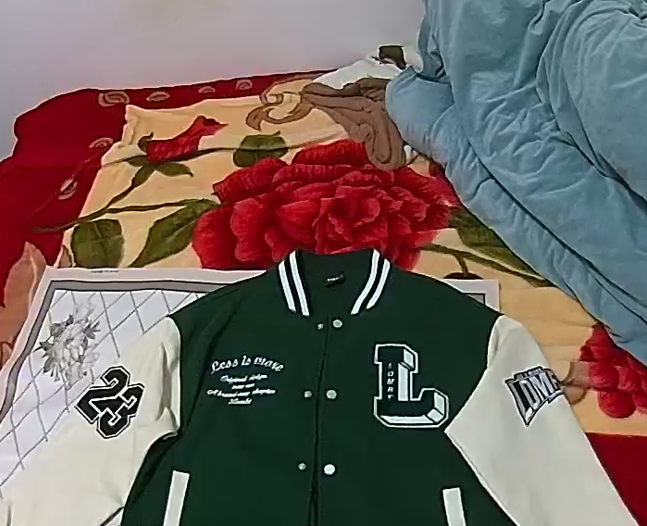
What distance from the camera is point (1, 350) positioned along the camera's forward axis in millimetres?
938

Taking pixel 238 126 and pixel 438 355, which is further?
pixel 238 126

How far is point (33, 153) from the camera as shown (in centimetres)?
132.6

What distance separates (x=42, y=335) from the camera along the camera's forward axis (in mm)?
956

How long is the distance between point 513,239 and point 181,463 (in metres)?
0.670

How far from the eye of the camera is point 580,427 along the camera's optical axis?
0.756 meters

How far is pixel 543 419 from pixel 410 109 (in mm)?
693

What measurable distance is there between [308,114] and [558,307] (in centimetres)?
73.6

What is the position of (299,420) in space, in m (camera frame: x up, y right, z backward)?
(-0.222, -0.037, -0.795)

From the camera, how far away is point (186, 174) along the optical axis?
3.999 feet

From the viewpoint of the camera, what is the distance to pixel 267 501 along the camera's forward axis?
2.337ft

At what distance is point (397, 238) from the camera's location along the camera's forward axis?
1.043 metres

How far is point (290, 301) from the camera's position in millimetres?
941

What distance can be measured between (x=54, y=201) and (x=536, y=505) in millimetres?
1142

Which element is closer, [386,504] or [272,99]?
[386,504]

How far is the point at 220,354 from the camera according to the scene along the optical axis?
889 millimetres

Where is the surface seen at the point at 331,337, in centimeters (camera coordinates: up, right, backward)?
(-11.6, 1.3, -89.2)

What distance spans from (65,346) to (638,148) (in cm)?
99.0

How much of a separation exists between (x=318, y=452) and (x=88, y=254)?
2.073ft

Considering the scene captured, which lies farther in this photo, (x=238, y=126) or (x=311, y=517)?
(x=238, y=126)

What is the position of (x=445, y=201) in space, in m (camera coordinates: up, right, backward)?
(0.123, 0.233, -1.098)
